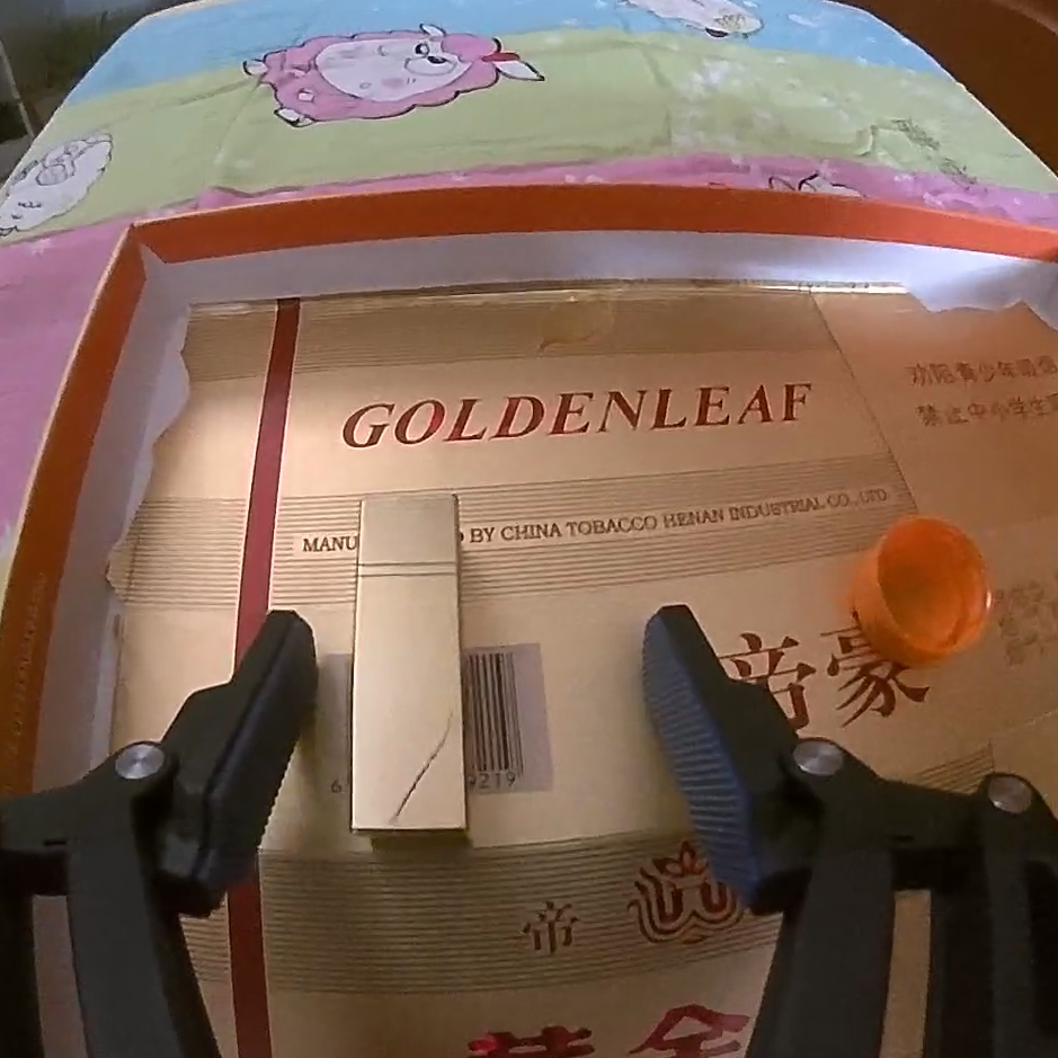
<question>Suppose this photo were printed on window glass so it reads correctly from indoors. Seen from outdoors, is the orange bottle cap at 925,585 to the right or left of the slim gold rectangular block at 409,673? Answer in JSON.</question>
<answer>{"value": "left"}</answer>
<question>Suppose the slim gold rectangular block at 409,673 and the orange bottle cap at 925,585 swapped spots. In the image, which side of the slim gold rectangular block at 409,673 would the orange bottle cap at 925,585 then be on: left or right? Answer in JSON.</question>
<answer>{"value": "left"}</answer>
